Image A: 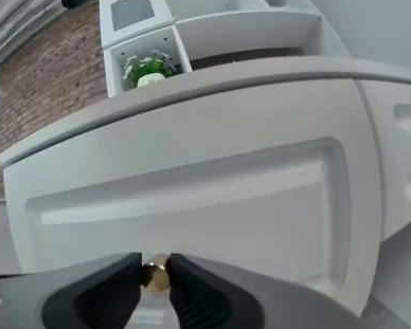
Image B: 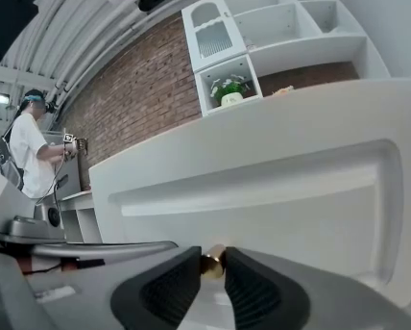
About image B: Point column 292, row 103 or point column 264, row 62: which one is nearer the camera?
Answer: point column 292, row 103
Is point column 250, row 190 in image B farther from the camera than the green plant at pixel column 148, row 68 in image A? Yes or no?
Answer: No
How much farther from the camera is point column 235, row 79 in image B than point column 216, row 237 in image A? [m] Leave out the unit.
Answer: 0.582
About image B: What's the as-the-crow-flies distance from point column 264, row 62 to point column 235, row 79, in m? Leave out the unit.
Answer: 0.216
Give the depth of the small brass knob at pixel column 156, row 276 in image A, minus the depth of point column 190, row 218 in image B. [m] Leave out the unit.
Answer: -0.030
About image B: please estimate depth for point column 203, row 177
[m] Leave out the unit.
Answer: 0.112
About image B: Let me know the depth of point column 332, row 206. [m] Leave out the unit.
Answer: 0.081
